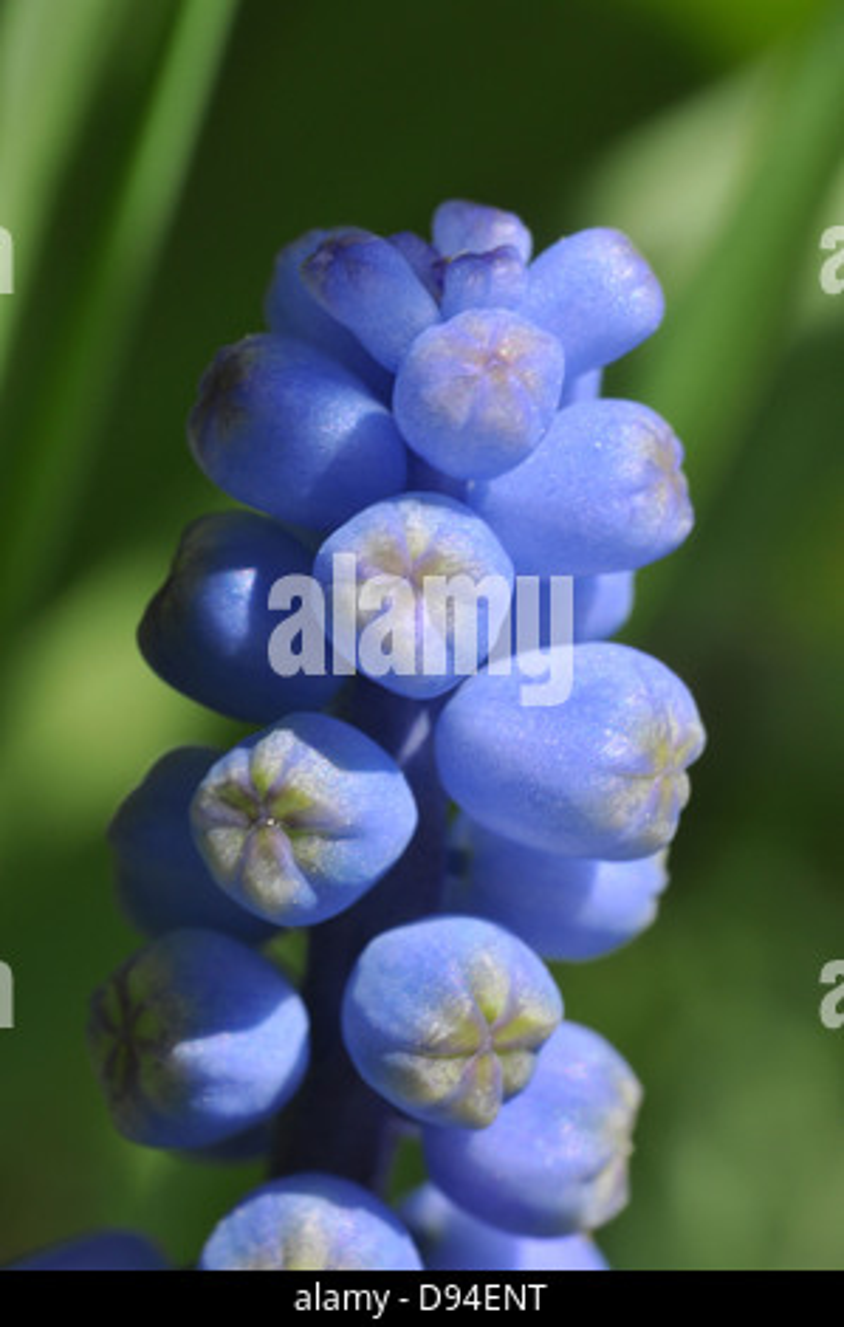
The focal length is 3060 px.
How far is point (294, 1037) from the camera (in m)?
0.057
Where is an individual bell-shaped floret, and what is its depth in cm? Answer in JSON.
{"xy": [574, 752], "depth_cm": 5.6}
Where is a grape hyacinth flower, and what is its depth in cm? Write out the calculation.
Pixel: (405, 760)
Edges: (354, 1269), (464, 201)
Span in pixels = sqrt((464 - 354)^2 + (1269 - 201)^2) = 1074 px
Real span ≈ 2.0 cm
Depth = focal length * real span / span in pixels = 3060 * 2.0 / 1074 = 5.7 cm
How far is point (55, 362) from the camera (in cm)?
6.8
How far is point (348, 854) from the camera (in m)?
0.055
